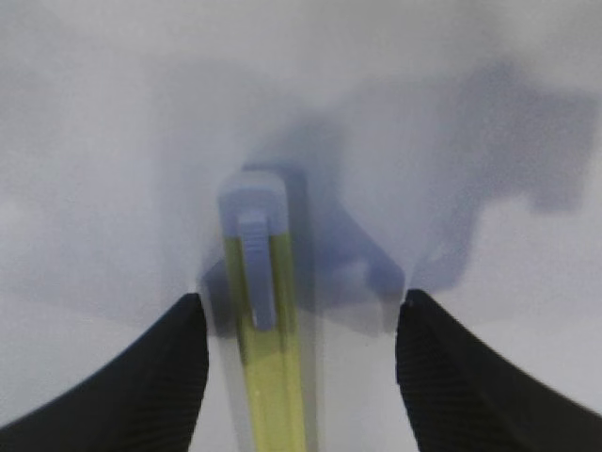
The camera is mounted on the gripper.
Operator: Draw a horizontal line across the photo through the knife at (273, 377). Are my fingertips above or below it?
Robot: Above.
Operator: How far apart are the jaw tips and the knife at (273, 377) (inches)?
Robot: ~0.8 inches.
